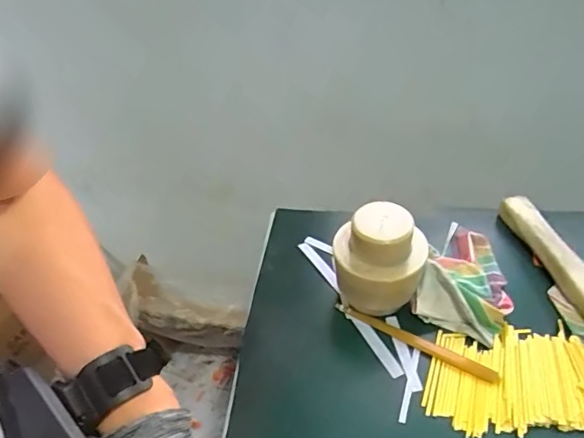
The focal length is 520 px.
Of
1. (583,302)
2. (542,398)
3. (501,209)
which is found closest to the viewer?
(542,398)

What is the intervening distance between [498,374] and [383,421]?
5.68 inches

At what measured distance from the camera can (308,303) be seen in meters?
0.66

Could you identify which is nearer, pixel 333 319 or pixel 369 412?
pixel 369 412

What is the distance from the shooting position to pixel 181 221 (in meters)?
1.51

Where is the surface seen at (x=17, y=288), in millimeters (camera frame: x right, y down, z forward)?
(-186, 50, 356)

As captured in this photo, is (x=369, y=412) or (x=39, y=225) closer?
(x=39, y=225)

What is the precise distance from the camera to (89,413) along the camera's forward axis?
0.33m

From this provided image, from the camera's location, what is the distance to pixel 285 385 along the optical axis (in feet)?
1.89

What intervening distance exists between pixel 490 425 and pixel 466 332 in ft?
0.39

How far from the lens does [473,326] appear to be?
1.970ft

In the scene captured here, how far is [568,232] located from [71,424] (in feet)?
2.37

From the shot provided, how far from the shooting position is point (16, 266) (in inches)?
13.99

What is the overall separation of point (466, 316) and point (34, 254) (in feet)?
1.54

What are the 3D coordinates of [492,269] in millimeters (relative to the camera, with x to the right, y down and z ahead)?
(269, 71, 675)

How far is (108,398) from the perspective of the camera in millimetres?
331

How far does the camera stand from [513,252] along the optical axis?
0.73 metres

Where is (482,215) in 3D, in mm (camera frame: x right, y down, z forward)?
(289, -2, 774)

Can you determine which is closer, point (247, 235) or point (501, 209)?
point (501, 209)

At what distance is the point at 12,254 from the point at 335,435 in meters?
0.36

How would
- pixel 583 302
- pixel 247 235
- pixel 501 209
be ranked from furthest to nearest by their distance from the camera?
pixel 247 235
pixel 501 209
pixel 583 302

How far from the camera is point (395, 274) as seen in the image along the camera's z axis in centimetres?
58.4

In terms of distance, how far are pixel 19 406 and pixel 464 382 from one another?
442mm
